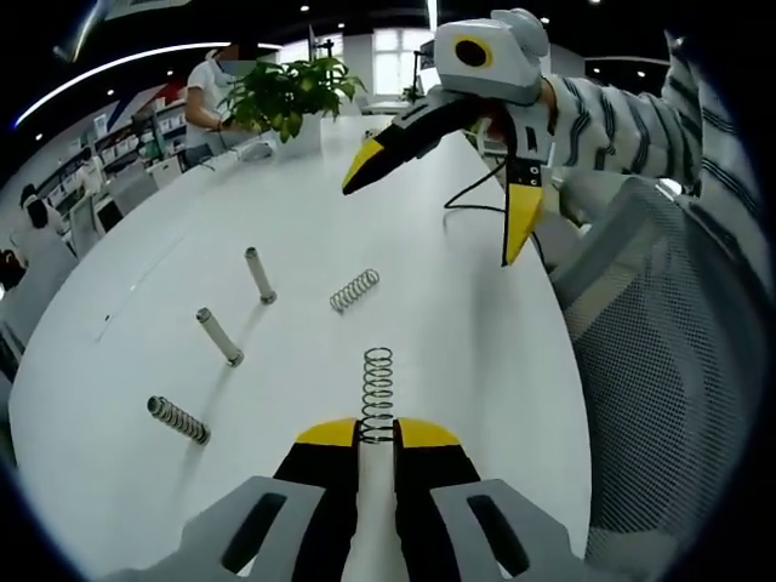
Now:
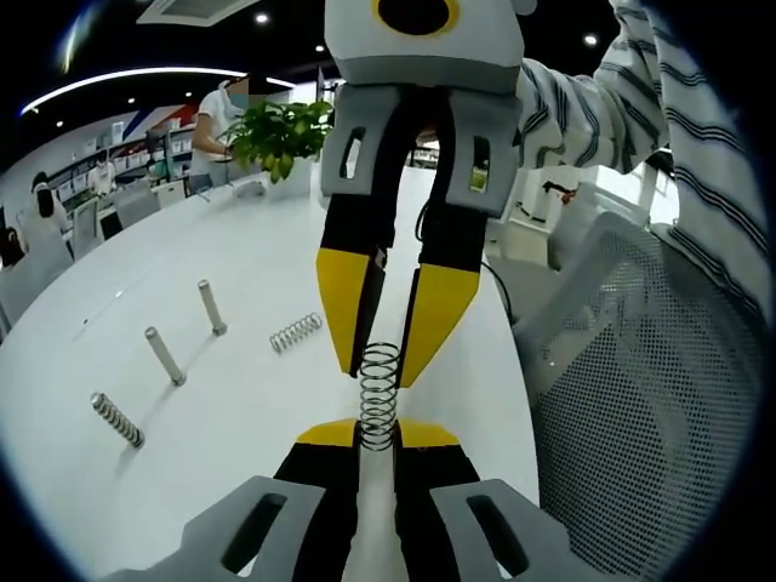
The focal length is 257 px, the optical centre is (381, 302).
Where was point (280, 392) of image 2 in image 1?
[352, 353]
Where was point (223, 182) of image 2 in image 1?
[223, 149]
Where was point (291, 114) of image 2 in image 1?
[295, 72]
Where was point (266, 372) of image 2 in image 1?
[332, 335]
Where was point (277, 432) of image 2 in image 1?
[358, 395]
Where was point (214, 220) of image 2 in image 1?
[224, 187]
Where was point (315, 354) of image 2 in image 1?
[379, 311]
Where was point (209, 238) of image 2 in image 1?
[225, 205]
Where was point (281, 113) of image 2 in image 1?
[284, 72]
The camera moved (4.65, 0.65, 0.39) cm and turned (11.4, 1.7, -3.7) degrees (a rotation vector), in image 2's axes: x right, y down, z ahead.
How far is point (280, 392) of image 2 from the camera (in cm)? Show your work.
In image 1: (352, 353)
Lens distortion: too large to triangulate
Depth ≈ 18.0 cm
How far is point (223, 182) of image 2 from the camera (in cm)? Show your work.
In image 1: (223, 149)
Lens distortion: too large to triangulate
Depth ≈ 113.5 cm
